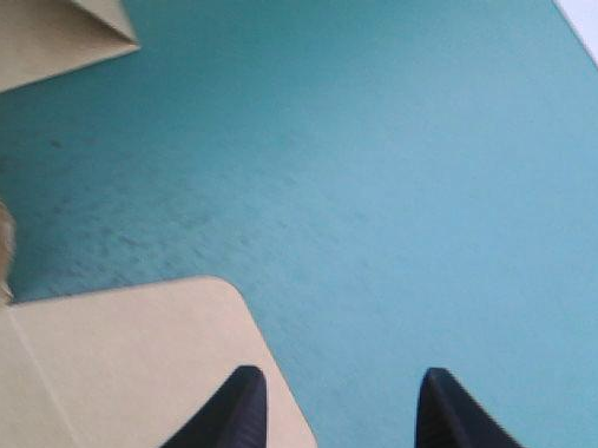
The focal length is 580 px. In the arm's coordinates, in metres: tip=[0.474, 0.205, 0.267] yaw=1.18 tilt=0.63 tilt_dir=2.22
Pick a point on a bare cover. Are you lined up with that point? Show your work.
Bare cover: at (161, 366)
Spot straight below the gripper: (207, 374)
Gap right in the picture: about -0.023 m
Gap up in the picture: about 0.003 m
Picture right, in the arm's axes = (cos(yaw), sin(yaw)) = (cos(1.18), sin(1.18)) = (0.381, 0.925)
Picture up, in the arm's axes = (-sin(yaw), cos(yaw)) = (-0.925, 0.381)
Move = gap right * picture right + gap up * picture up = -0.023 * (0.381, 0.925) + 0.003 * (-0.925, 0.381) = (-0.012, -0.020) m
Goal = tip + move = (0.474, 0.205) + (-0.012, -0.020) = (0.462, 0.185) m
Distance to move = sqrt((-0.012)^2 + (-0.020)^2) = 0.023 m
Lined up (within 0.02 m)? 0.023 >= 0.02, so no
